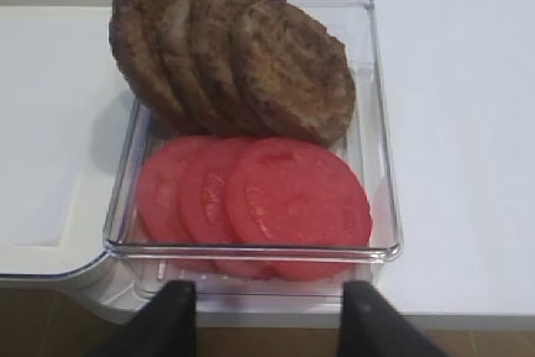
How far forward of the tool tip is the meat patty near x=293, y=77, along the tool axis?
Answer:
23.9 cm more.
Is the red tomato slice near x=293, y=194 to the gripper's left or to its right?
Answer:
Looks like right.
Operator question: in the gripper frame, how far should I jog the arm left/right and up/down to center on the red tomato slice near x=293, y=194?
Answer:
Shift 1.4 cm to the right and 4.4 cm down.
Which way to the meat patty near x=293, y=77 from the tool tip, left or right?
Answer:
Right, as far as I can tell.
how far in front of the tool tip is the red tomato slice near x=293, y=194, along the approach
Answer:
18.8 cm in the pointing direction.
